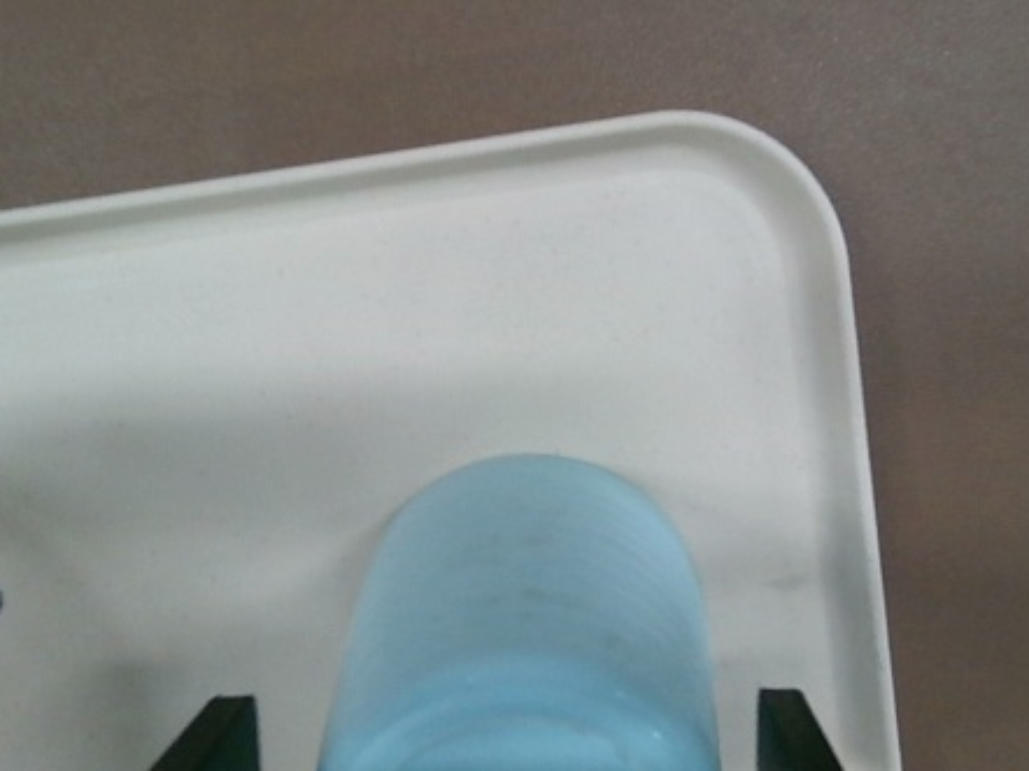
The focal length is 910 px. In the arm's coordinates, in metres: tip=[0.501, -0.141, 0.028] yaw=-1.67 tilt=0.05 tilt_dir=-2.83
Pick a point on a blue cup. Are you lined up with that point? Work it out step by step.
Blue cup: at (522, 699)
Spot straight below the gripper: (511, 714)
Gap right in the picture ≈ 0.003 m
Gap up in the picture ≈ 0.027 m
Picture right, in the arm's axes = (cos(yaw), sin(yaw)) = (cos(-1.67), sin(-1.67)) = (-0.099, -0.995)
Picture up, in the arm's axes = (-sin(yaw), cos(yaw)) = (0.995, -0.099)
Move = gap right × picture right + gap up × picture up = 0.003 × (-0.099, -0.995) + 0.027 × (0.995, -0.099) = (0.027, -0.006) m
Target = tip + move = (0.501, -0.141) + (0.027, -0.006) = (0.528, -0.147) m
Distance to move = √(0.027² + (-0.006)²) = 0.028 m
Lined up (within 0.02 m)? 0.028 ≥ 0.02, so no
